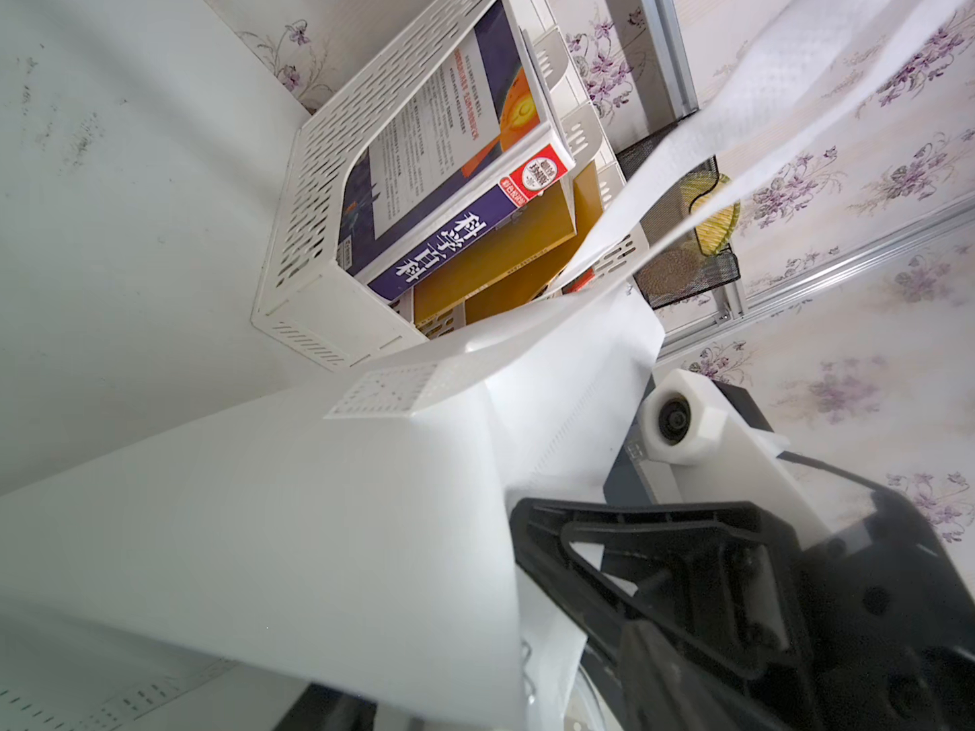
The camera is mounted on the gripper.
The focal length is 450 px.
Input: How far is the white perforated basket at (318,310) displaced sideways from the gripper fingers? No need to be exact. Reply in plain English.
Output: Probably 14 centimeters left.
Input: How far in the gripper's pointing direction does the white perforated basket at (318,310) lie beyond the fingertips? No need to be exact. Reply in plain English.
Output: About 27 centimeters, forward only.
